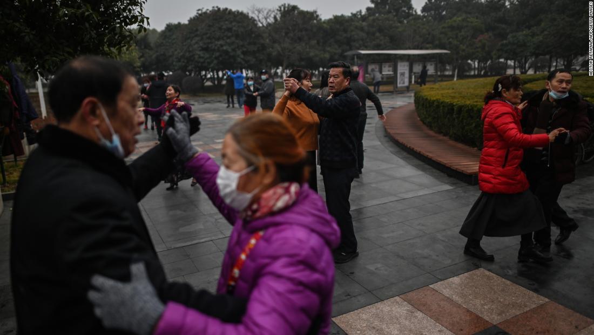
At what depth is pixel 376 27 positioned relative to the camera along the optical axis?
41.9m

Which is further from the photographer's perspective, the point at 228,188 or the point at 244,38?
the point at 244,38

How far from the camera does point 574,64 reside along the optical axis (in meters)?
29.5

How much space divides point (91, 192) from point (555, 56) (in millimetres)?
31031

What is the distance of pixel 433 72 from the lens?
94.9ft

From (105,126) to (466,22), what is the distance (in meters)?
45.6

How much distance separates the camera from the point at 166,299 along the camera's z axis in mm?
1254

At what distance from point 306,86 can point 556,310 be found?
3.54 m

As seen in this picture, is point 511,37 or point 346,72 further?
point 511,37

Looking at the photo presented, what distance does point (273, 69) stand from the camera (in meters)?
39.6

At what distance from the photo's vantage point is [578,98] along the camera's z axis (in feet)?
14.6

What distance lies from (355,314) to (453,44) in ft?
130

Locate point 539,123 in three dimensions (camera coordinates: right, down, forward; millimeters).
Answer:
(2429, -439, 4590)

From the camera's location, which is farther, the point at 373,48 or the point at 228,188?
the point at 373,48

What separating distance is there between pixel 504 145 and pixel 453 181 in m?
3.32

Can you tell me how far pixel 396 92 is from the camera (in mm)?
26781

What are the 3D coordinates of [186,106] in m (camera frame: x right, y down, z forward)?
(-1.31, -0.72, 5.44)

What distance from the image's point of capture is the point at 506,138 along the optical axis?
404cm

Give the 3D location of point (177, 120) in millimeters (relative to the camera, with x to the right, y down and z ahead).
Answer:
(-542, -210, 2074)

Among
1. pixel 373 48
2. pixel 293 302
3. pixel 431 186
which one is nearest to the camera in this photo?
pixel 293 302

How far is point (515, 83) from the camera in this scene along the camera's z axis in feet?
13.5

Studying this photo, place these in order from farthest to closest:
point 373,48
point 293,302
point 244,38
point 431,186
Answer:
point 373,48, point 244,38, point 431,186, point 293,302

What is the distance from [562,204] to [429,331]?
384 centimetres
